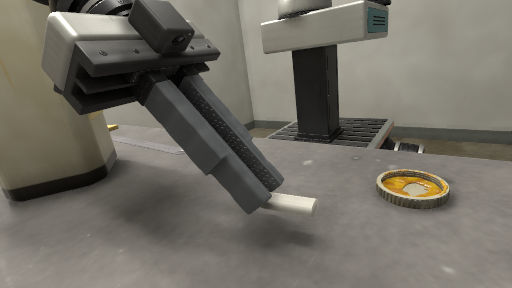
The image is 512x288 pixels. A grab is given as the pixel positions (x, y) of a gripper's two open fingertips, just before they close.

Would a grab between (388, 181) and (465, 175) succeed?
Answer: No

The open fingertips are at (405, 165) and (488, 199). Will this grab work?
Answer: No

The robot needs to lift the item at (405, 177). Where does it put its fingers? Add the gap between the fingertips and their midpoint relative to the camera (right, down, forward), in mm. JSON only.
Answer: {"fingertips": [[365, 184], [464, 197]], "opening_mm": 81, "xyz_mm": [148, 44, 248]}

